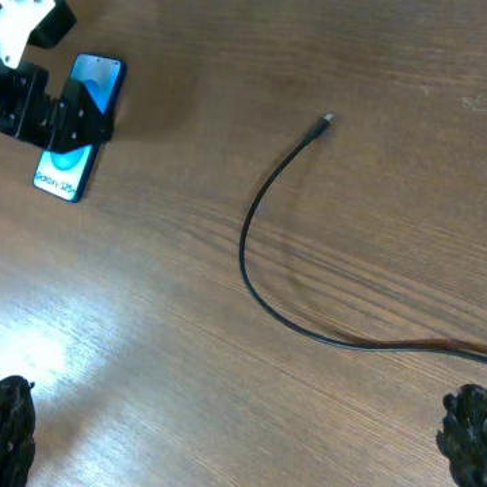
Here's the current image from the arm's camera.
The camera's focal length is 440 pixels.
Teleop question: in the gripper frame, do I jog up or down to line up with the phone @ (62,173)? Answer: Shift down.
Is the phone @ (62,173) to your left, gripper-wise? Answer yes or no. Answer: yes
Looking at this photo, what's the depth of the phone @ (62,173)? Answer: Close to 47.6 centimeters.
